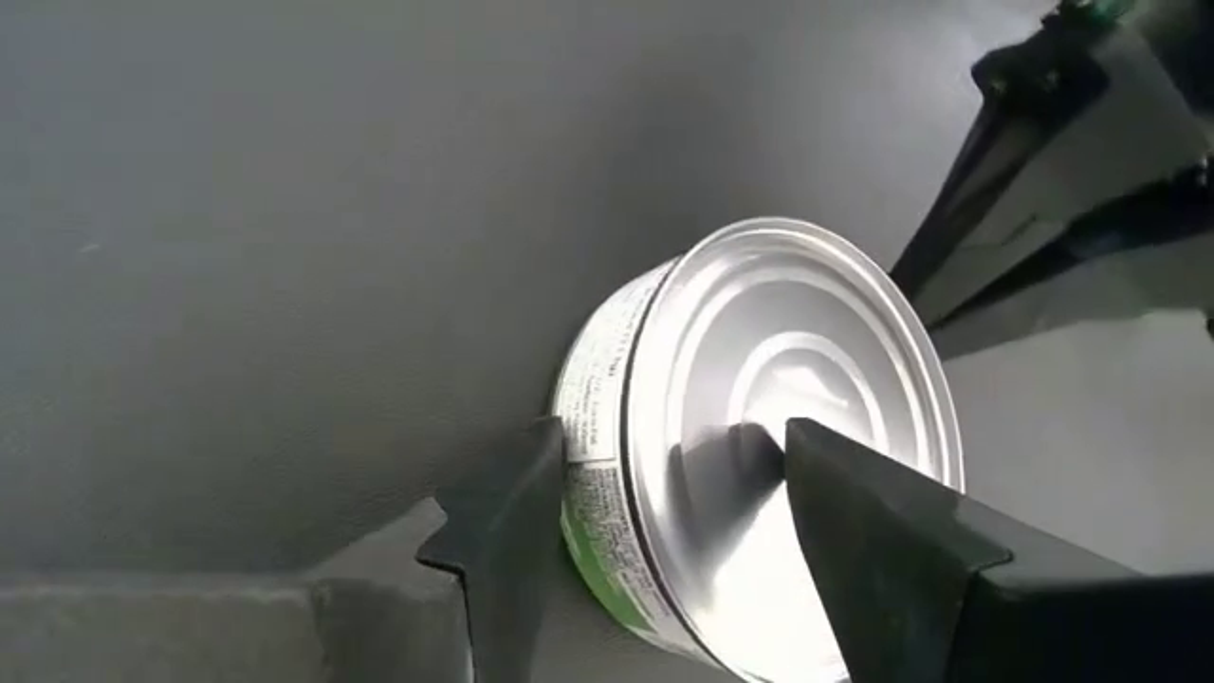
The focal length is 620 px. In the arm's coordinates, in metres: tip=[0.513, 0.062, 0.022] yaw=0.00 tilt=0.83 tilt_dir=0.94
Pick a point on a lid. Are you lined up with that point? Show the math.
Lid: at (797, 380)
Going straight down, the gripper lands at: (668, 455)
Offset right in the picture ≈ 0.021 m
Offset up in the picture ≈ 0.014 m
Picture right, in the arm's axes = (cos(yaw), sin(yaw)) = (cos(0.00), sin(0.00)) = (1.000, 0.000)
Picture up, in the arm's axes = (-sin(yaw), cos(yaw)) = (0.000, 1.000)
Move = offset right × picture right + offset up × picture up = 0.021 × (1.000, 0.000) + 0.014 × (0.000, 1.000) = (0.021, 0.014) m
Goal = tip + move = (0.513, 0.062) + (0.021, 0.014) = (0.534, 0.076) m
Length of the move = √(0.021² + 0.014²) = 0.025 m
Lined up (within 0.02 m)? 0.025 ≥ 0.02, so no
